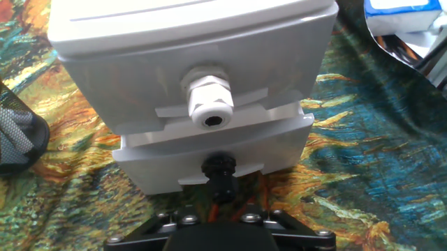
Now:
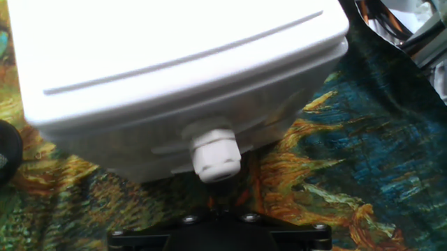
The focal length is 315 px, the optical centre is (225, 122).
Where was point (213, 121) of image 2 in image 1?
[210, 69]
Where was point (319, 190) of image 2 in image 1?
[330, 204]
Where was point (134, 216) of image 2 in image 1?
[137, 210]
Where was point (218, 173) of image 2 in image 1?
[207, 111]
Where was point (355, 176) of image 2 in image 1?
[370, 192]
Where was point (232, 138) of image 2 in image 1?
[227, 88]
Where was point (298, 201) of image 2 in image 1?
[307, 213]
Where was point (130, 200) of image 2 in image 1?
[136, 195]
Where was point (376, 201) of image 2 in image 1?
[393, 219]
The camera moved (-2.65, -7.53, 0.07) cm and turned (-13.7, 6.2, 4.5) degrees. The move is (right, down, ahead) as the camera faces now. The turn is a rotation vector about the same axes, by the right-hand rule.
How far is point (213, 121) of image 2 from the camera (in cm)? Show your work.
In image 1: (210, 69)
Lens distortion: small
Corrected for the turn = (210, 69) rotated by (13.7, -6.2, -4.5) degrees = (165, -12)
Disparity in y = -12 − 121 = -133 px
Pixels from centre = -12 − 122 = -134 px
Depth = (focal length × move down − pixels from centre × move ahead) / disparity = (315 × (-7.53) − (-134) × 0.07) / (-133) = (-2371.95 − (-9.38)) / (-133) = -2362.57 / (-133) = 17.8 cm
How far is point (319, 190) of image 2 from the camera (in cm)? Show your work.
In image 1: (330, 204)
Lens distortion: small
Corrected for the turn = (330, 204) rotated by (13.7, -6.2, -4.5) degrees = (294, 119)
Disparity in y = 119 − 190 = -71 px
Pixels from centre = 119 − 122 = -3 px
Depth = (focal length × move down − pixels from centre × move ahead) / disparity = (315 × (-7.53) − (-3) × 0.07) / (-71) = (-2371.95 − (-0.21)) / (-71) = -2371.74 / (-71) = 33.4 cm
